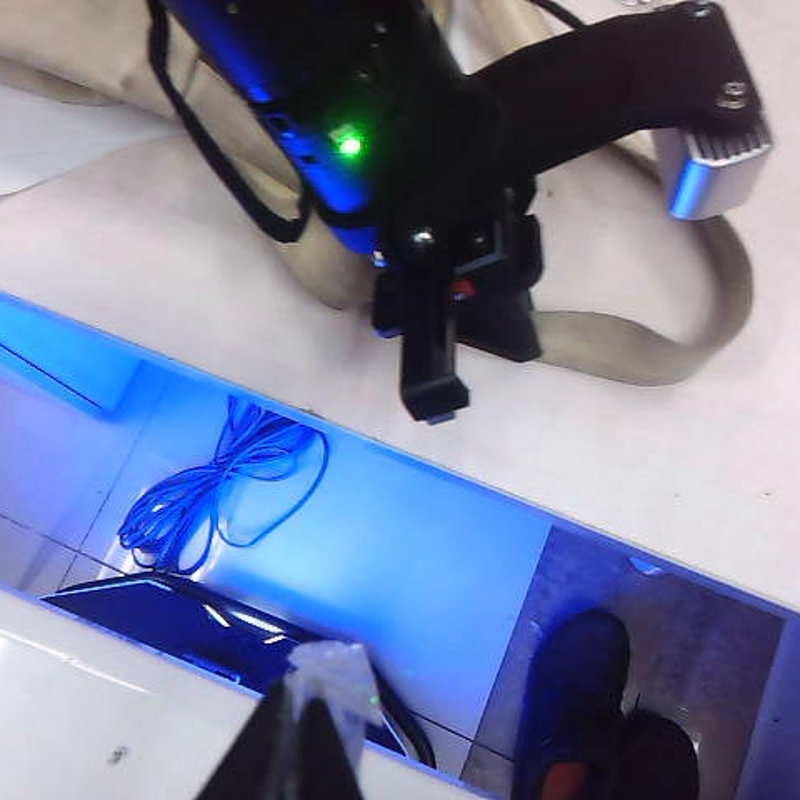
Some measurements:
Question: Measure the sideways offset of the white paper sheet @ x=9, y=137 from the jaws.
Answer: 181 mm left.

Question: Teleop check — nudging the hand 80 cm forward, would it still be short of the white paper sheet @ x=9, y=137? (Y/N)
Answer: N.

